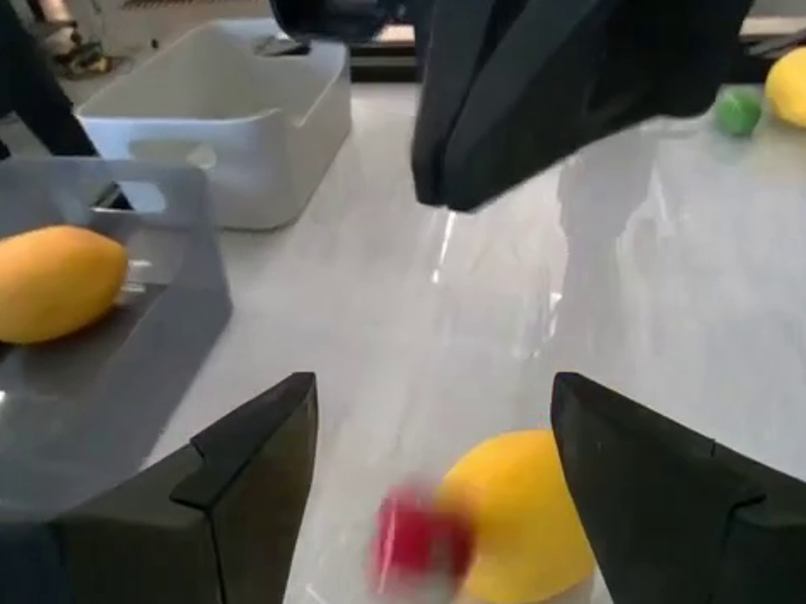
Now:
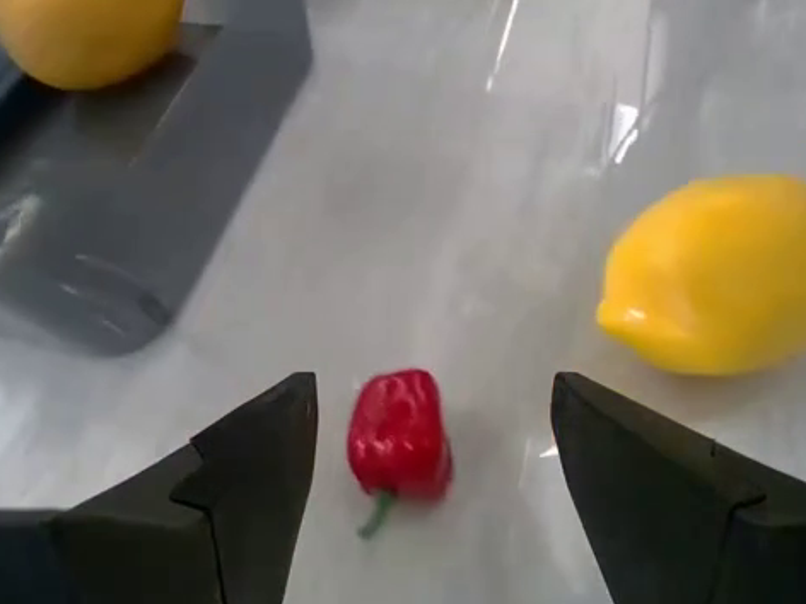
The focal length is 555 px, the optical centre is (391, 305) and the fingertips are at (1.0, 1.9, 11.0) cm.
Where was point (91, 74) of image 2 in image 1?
[39, 331]
